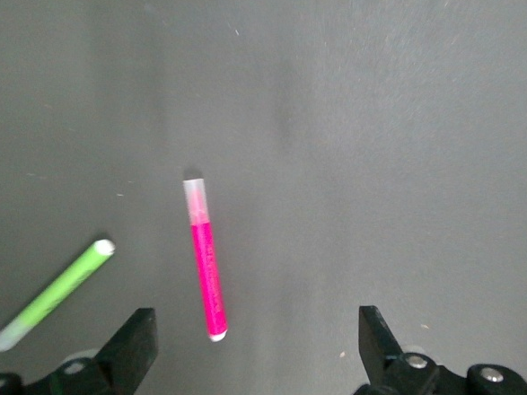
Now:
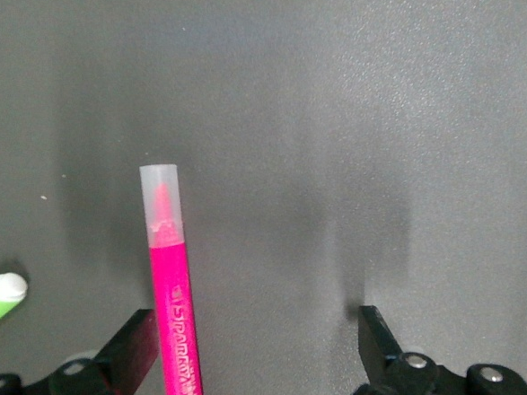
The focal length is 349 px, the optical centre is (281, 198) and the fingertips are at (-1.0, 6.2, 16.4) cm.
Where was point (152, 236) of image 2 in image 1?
[193, 218]
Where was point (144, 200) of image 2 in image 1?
[186, 197]
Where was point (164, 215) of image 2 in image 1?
[199, 205]
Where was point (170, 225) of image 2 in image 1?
[202, 211]
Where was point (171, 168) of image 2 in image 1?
[201, 181]
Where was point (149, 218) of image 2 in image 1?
[190, 209]
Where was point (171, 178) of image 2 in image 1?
[201, 186]
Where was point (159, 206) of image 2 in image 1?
[195, 200]
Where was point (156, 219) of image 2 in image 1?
[195, 209]
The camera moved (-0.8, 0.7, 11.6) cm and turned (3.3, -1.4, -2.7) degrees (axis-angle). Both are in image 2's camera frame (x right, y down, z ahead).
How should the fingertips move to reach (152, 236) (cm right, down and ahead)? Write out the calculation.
Match in image 1: (193, 218)
Lens distortion: small
Corrected for the turn = (193, 218) rotated by (-3.3, 1.4, 2.7) degrees = (200, 234)
Disparity in x = 200 − 152 = 48 px
Pixels from centre = 200 − 281 = -81 px
Depth = (focal length × move right − pixels from centre × move ahead) ÷ disparity = (349 × (-0.8) − (-81) × 11.6) ÷ 48 = (-279.2 − (-939.6)) ÷ 48 = 660.4 ÷ 48 = 13.8 cm
Right of the camera = (x − centre x) × depth ÷ focal length = (152 − 281) × 13.8 ÷ 349 = -5.1 cm
Down from the camera = (y − centre y) × depth ÷ focal length = (236 − 198) × 13.8 ÷ 349 = 1.5 cm
Offset = (right, down, depth) − fingertips = (-5.1, 1.5, 13.8) − (-1.0, 6.2, 16.4) = (-4.1, -4.7, -2.6) cm
Would the fingertips close on that exact spot? no
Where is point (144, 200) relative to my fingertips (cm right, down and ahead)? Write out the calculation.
Match in image 1: (186, 197)
Lens distortion: small
Corrected for the turn = (186, 197) rotated by (-3.3, 1.4, 2.7) degrees = (195, 213)
Disparity in x = 195 − 144 = 51 px
Pixels from centre = 195 − 281 = -86 px
Depth = (focal length × move right − pixels from centre × move ahead) ÷ disparity = (349 × (-0.8) − (-86) × 11.6) ÷ 51 = (-279.2 − (-997.6)) ÷ 51 = 718.4 ÷ 51 = 14.1 cm
Right of the camera = (x − centre x) × depth ÷ focal length = (144 − 281) × 14.1 ÷ 349 = -5.5 cm
Down from the camera = (y − centre y) × depth ÷ focal length = (200 − 198) × 14.1 ÷ 349 = 0.1 cm
Offset = (right, down, depth) − fingertips = (-5.5, 0.1, 14.1) − (-1.0, 6.2, 16.4) = (-4.5, -6.1, -2.3) cm
Would the fingertips close on that exact spot? no
